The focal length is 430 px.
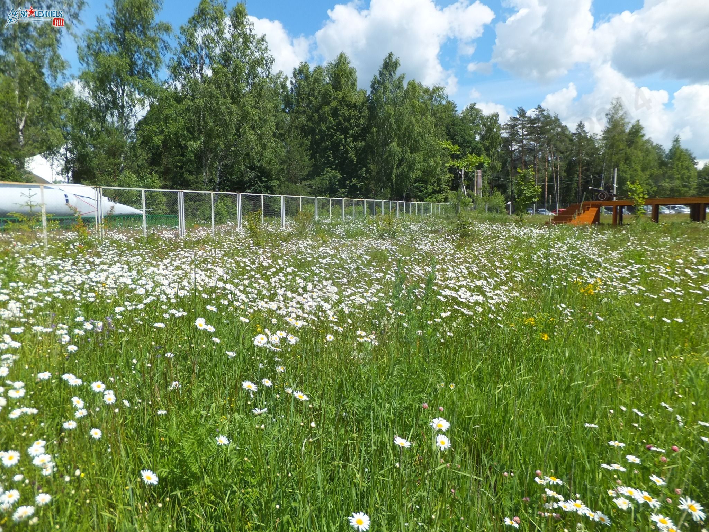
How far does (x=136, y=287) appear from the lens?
4309mm

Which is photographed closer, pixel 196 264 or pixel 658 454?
pixel 658 454

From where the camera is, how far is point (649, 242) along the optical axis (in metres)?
11.5

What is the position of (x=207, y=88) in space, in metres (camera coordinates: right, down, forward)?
(-10.40, -12.61, 30.62)

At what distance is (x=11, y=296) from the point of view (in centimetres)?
363

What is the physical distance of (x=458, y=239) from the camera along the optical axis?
13164mm

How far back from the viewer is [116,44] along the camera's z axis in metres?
32.2

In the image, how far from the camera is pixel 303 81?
5022cm

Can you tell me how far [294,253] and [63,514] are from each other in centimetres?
700

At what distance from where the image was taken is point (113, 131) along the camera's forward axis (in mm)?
32500

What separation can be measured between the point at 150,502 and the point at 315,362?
4.35ft

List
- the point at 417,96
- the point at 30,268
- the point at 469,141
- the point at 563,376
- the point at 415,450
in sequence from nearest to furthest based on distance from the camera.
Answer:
the point at 415,450 → the point at 563,376 → the point at 30,268 → the point at 417,96 → the point at 469,141

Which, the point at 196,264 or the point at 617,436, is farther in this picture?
the point at 196,264

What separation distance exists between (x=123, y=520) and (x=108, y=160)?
3675cm

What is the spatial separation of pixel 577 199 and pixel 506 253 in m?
74.5

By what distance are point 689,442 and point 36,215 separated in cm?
1362

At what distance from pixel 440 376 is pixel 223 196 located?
49.1ft

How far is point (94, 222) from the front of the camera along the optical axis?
13.3 metres

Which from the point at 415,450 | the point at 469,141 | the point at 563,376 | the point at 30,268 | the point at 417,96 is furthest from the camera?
the point at 469,141

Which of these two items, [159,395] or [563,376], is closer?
[159,395]

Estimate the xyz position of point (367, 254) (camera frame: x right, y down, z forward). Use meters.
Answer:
(0.27, -0.25, 9.36)

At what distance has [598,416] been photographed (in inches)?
95.3

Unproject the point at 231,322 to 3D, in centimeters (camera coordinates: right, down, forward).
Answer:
(-100, 46, 349)
